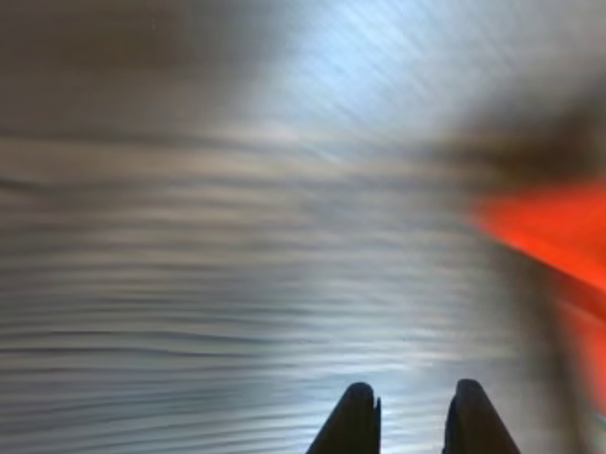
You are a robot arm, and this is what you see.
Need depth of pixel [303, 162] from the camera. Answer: 0.157 metres
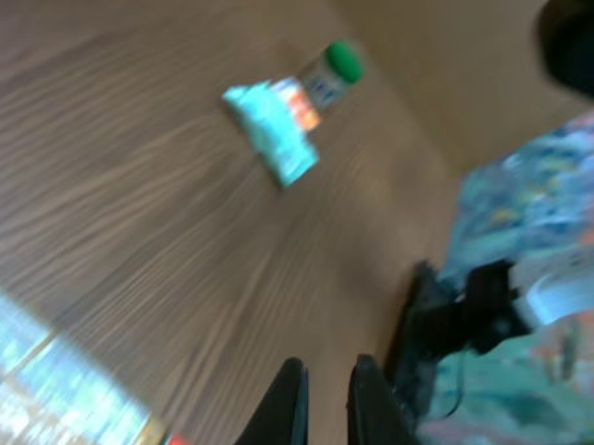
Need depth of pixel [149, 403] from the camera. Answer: 0.321 metres
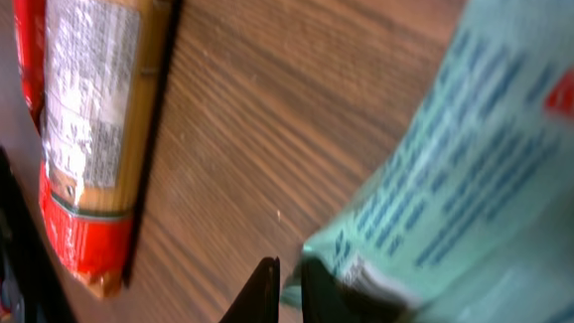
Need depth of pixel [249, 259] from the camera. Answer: 0.119 metres
